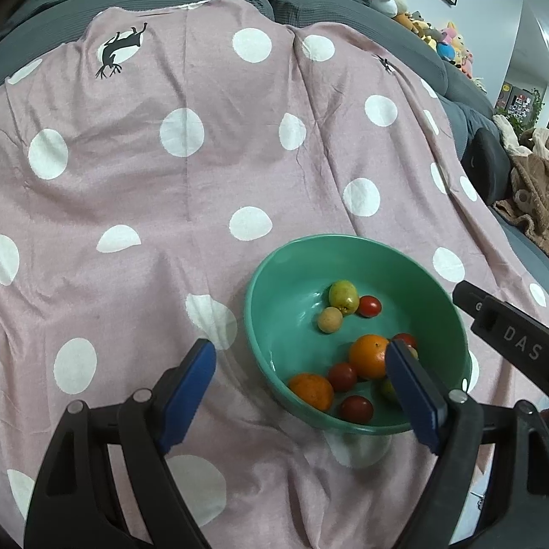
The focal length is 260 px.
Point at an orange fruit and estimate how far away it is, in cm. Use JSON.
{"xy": [367, 352], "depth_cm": 22.5}
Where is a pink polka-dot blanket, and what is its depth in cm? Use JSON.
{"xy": [136, 170], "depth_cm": 27.4}
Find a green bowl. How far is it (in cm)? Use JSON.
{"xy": [286, 294], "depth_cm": 27.7}
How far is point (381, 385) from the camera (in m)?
0.233
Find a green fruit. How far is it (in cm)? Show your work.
Pixel: (343, 297)
Edge pixels: (331, 286), (358, 307)
Apparent size = sqrt((358 - 331)^2 + (307 - 286)^2) = 34 px
Physical size: about 3.8 cm
Distance from the camera = focal length * physical size / apparent size = 260 * 3.8 / 34 = 29.1 cm
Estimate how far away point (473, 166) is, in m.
0.756
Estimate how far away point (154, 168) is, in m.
0.290
